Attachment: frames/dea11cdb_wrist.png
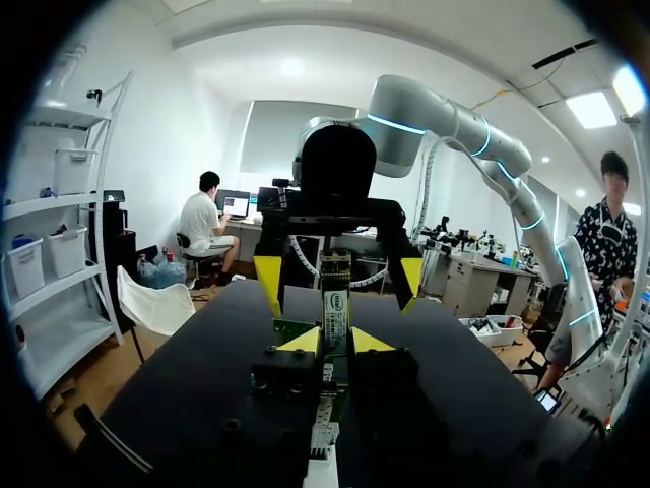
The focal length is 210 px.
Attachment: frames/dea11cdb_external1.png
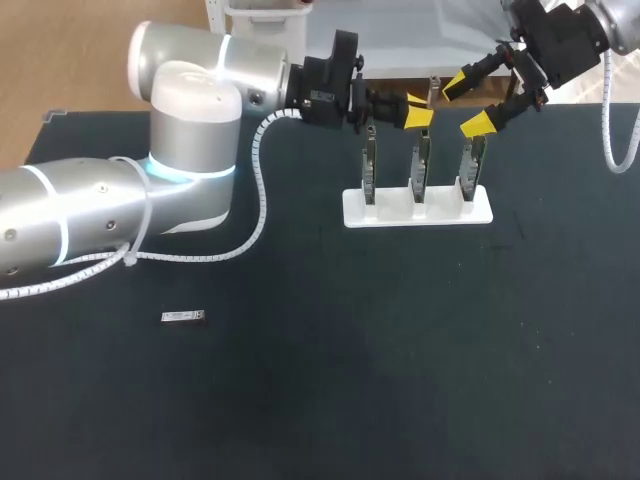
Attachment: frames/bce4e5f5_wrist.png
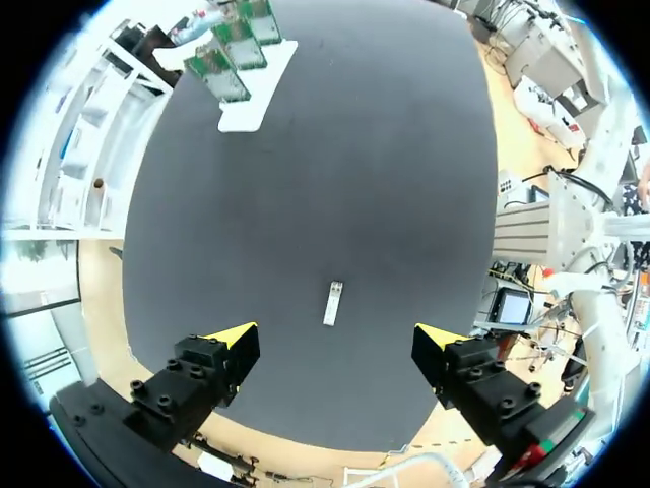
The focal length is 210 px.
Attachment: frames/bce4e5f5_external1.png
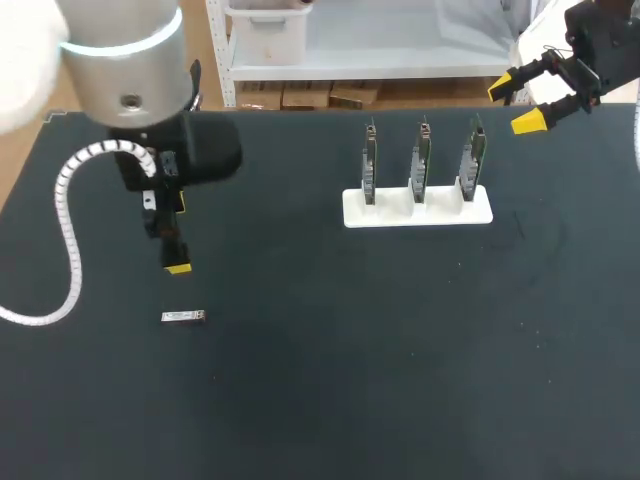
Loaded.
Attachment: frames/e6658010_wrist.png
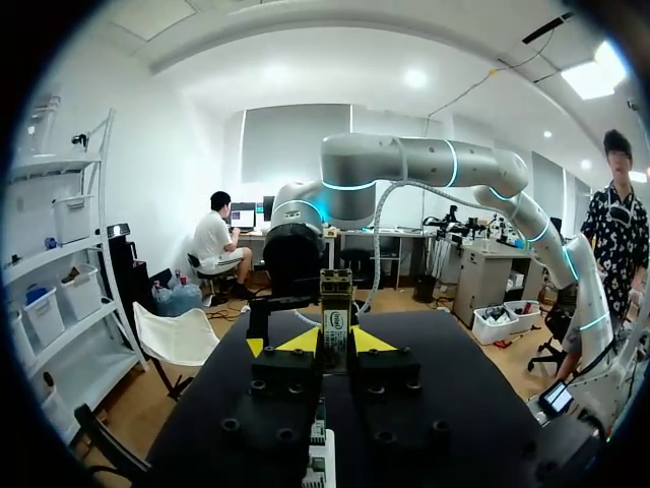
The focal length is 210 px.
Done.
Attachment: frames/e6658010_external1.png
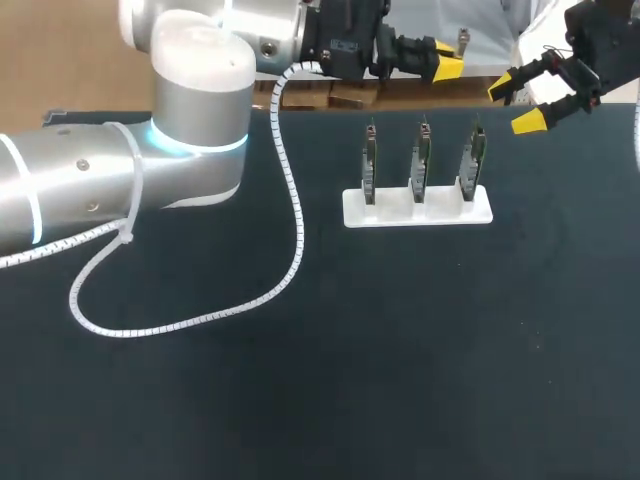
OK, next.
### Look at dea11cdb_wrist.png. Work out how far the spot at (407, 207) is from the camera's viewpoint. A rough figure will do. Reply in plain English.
Maybe 2.9 metres.

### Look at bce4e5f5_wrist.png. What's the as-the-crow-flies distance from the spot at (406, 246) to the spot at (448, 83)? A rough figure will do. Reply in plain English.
Straight line: 0.3 metres.

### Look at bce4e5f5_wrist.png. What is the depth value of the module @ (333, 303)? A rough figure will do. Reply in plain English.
Maybe 0.3 metres.

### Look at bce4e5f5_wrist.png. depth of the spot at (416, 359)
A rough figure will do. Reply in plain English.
Roughly 0.1 metres.

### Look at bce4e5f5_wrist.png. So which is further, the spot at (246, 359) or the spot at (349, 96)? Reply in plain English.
The spot at (349, 96).

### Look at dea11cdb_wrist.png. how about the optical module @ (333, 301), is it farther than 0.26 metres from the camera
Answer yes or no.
no

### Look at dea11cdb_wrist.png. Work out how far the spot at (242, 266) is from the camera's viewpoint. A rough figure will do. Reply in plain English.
Roughly 2.8 metres from the viewpoint.

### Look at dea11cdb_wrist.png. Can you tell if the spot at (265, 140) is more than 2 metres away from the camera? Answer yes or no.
yes

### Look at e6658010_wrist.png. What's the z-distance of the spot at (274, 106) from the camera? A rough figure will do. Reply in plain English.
About 2.6 metres.

